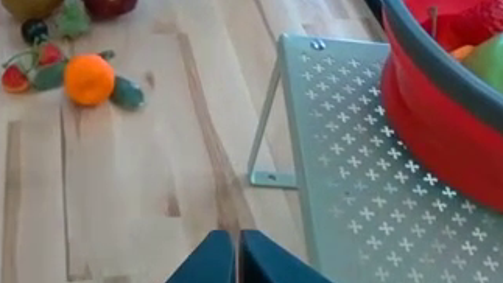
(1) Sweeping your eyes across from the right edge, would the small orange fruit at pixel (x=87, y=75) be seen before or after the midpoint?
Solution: After
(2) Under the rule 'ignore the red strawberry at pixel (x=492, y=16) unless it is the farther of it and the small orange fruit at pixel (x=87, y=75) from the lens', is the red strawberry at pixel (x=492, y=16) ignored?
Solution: Yes
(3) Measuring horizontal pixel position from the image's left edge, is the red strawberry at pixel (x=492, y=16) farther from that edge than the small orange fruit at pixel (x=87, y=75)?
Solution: Yes
